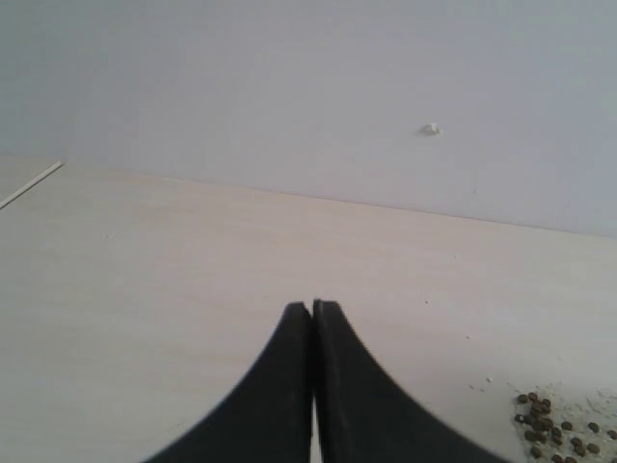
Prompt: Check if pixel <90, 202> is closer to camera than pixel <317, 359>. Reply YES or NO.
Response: NO.

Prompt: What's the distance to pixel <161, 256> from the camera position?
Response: 52.0 cm.

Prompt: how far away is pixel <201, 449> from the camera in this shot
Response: 6.1 cm.

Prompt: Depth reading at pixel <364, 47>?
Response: 60.4 cm.

